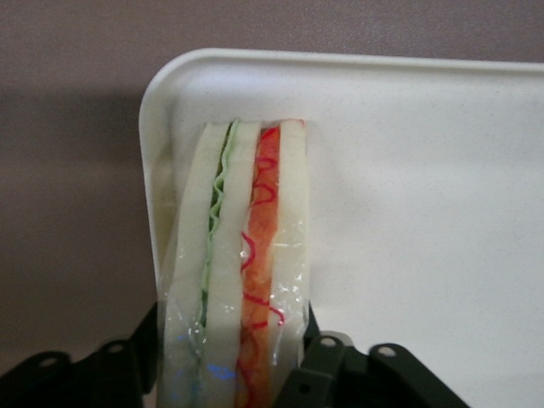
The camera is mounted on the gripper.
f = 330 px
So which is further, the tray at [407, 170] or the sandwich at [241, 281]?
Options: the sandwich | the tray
the tray
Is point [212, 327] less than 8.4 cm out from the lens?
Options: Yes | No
No
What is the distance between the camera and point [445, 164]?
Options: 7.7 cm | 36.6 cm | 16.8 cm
16.8 cm
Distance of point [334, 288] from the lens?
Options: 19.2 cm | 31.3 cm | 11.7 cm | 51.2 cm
19.2 cm
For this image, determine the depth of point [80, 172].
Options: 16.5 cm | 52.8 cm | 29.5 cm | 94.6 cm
16.5 cm
